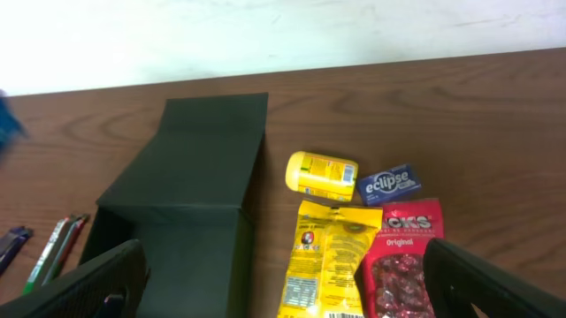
How would you describe where the red bag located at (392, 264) is, relative to the fingers, on all three gripper axes?
A. right 13.2 cm, up 18.5 cm, forward 18.5 cm B. left 13.2 cm, up 18.5 cm, forward 18.5 cm C. right 13.2 cm, down 18.5 cm, forward 18.5 cm D. left 13.2 cm, down 18.5 cm, forward 18.5 cm
Answer:
C
Where does the yellow packet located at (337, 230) sit, left or right, with respect to the gripper?
A. right B. left
Answer:
A
Could you estimate how far the yellow packet is from the camera?
A. 35.3 cm B. 16.5 cm
Answer:
A
